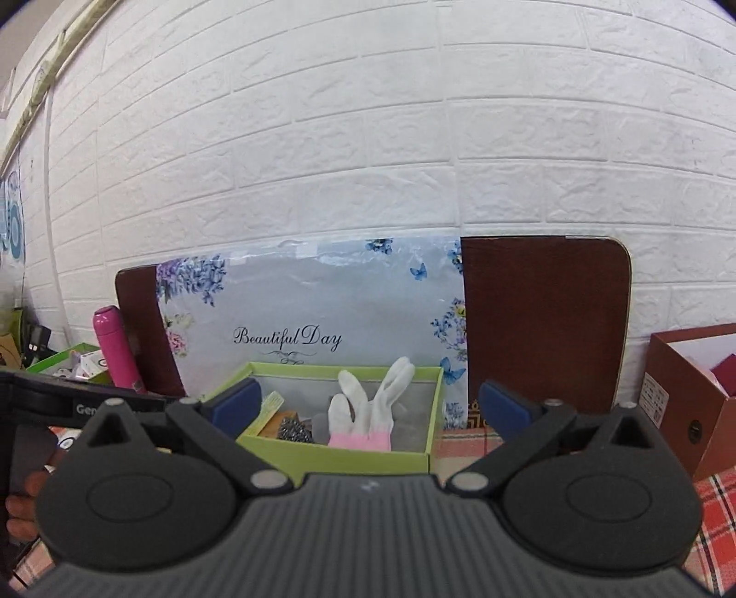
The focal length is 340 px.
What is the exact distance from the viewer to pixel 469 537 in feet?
0.137

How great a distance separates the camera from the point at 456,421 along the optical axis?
42.2 centimetres

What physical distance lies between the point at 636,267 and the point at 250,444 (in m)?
0.494

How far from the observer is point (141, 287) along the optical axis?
529 millimetres

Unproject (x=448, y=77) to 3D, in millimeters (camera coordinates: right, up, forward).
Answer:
(96, 262, 340)

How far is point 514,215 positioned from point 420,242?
0.116m

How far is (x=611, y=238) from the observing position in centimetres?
32.1

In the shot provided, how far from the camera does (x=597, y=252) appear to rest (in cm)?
32.8

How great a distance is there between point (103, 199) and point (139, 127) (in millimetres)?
184

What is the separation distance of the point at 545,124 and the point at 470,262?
19.4cm

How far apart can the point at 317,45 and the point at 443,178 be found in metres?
0.254

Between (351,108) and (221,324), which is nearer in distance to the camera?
(351,108)

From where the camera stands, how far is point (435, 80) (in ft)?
1.133

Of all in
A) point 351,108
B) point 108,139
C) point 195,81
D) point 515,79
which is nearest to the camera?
point 515,79

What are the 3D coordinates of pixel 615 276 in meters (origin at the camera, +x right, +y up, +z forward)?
(0.291, 0.025, 0.326)

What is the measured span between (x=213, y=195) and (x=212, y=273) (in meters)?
0.117

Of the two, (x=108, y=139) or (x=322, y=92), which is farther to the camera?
(x=108, y=139)

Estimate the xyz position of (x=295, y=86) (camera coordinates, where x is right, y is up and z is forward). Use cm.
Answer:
(-9.7, 28.3, 38.8)

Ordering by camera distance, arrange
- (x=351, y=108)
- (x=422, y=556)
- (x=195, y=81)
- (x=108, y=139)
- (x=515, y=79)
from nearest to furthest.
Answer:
(x=422, y=556), (x=515, y=79), (x=351, y=108), (x=195, y=81), (x=108, y=139)

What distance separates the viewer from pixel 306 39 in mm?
365

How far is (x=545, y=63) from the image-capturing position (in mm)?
301

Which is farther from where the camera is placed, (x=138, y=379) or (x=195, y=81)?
(x=138, y=379)

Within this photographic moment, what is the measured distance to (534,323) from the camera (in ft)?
1.201
